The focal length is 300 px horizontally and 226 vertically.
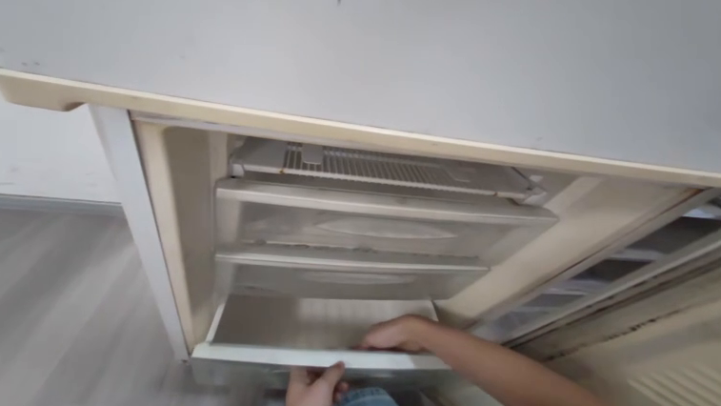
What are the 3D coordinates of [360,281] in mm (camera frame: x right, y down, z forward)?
(-3, 166, 531)

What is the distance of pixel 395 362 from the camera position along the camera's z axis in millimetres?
497

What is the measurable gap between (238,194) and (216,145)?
67 millimetres

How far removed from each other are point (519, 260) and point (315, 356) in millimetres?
336

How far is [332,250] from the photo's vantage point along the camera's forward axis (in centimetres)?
38.3

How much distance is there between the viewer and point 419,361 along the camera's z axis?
507 millimetres

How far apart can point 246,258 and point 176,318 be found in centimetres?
19.4

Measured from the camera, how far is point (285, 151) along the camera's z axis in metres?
0.340

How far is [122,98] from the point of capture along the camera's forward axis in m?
0.099

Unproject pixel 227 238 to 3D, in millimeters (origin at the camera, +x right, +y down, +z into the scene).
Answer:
(-161, 57, 361)

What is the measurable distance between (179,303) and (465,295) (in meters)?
0.438

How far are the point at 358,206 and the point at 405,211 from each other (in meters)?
0.053

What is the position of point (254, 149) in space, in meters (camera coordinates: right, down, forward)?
(-0.121, -0.080, 0.321)

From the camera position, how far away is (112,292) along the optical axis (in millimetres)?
733

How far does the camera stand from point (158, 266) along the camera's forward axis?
1.061 feet

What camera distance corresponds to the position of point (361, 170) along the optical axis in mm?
356

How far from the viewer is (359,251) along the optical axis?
0.393 m
